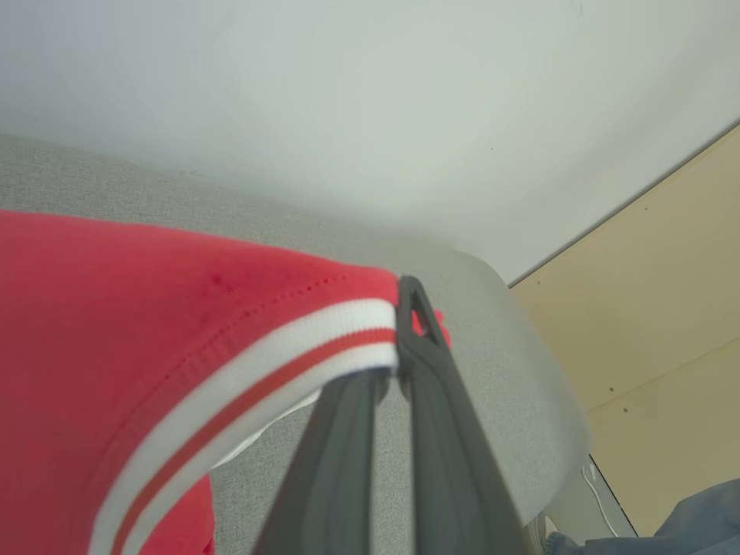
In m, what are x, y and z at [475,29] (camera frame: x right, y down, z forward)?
(0.168, -0.391, 0.622)

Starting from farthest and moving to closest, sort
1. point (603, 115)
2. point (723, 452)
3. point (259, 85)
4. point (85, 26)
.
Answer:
point (723, 452), point (603, 115), point (259, 85), point (85, 26)

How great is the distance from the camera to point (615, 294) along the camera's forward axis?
3.665ft

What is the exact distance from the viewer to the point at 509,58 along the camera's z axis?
2.213ft

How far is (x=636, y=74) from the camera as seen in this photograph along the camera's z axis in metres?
0.768

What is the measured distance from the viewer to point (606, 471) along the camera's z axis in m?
1.204

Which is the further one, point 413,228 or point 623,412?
point 623,412

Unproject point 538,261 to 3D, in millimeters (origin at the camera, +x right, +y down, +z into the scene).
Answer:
(555, -51, 1249)

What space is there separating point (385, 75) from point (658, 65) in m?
0.576

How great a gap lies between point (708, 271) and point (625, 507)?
2.729 ft

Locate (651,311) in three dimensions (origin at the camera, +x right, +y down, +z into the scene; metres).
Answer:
(0.821, 0.099, 1.076)

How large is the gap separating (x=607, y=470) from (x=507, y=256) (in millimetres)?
813

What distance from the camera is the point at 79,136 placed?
56.7cm

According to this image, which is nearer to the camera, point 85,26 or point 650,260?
point 85,26

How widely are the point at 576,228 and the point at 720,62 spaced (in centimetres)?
48.2

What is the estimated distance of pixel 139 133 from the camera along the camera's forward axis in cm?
59.3

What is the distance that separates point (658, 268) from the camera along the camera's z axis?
41.50 inches

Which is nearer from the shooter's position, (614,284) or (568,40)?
(568,40)

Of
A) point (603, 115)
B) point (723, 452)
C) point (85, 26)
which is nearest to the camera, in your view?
point (85, 26)

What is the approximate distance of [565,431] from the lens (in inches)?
26.58

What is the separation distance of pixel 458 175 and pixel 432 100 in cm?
19.0

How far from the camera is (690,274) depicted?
40.42 inches

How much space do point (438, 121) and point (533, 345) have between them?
0.504m
